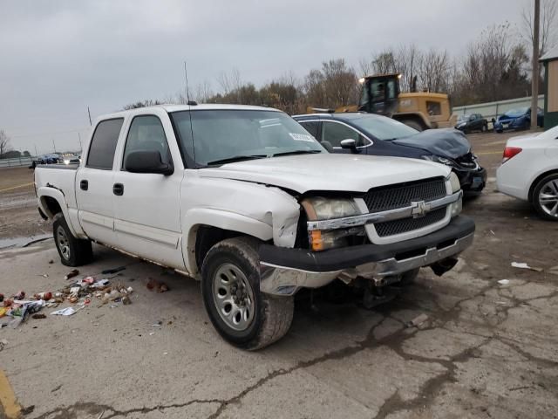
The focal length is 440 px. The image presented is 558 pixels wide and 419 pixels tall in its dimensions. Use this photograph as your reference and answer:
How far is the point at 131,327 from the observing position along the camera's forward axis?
3955mm

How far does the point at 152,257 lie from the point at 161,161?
99 cm

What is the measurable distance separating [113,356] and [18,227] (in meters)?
7.85

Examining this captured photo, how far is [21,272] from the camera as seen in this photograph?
238 inches

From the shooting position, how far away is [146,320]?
4.09 meters

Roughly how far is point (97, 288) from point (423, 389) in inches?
149

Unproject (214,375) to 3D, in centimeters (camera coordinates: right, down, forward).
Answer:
(-45, 116, 306)

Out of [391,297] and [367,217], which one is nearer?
[367,217]

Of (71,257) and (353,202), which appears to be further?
(71,257)

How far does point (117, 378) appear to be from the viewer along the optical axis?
10.3 ft

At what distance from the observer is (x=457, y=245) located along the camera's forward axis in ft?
11.1

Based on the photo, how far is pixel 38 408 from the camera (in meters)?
2.89

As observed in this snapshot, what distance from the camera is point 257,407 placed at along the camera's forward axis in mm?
2678

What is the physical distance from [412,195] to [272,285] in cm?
125

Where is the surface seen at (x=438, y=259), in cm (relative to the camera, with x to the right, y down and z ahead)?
(116, 37, 321)

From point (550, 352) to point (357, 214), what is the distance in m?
1.65

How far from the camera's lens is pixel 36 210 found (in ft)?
39.9

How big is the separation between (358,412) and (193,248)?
182 centimetres

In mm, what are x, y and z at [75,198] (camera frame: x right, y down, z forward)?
(-2470, -132, 5332)

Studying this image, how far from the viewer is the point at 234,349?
338 centimetres

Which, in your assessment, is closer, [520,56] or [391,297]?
[391,297]

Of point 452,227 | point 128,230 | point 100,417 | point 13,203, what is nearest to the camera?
point 100,417

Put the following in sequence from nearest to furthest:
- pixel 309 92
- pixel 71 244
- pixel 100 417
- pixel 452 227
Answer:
pixel 100 417, pixel 452 227, pixel 71 244, pixel 309 92
